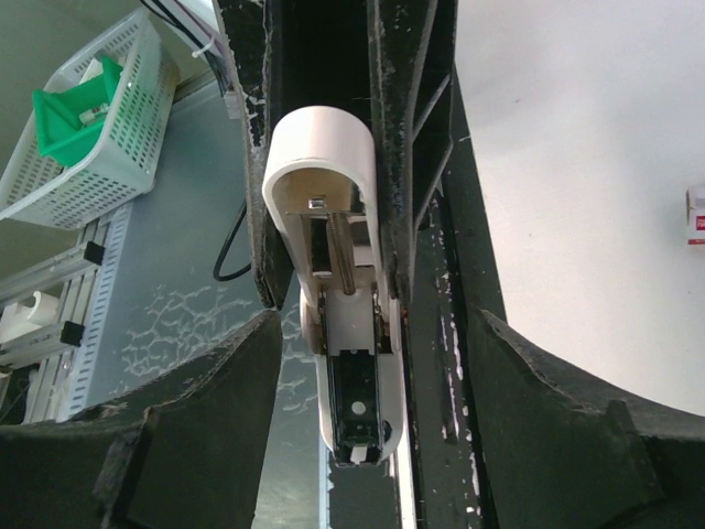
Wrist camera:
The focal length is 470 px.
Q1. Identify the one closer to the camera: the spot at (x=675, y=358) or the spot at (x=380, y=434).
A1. spot at (x=380, y=434)

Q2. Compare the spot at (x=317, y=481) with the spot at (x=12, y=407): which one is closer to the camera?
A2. spot at (x=317, y=481)

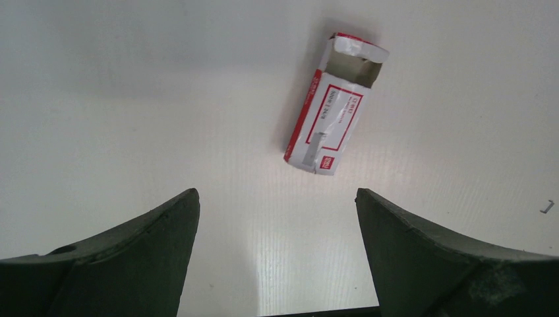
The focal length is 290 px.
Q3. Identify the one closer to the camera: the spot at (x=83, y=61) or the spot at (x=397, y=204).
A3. spot at (x=83, y=61)

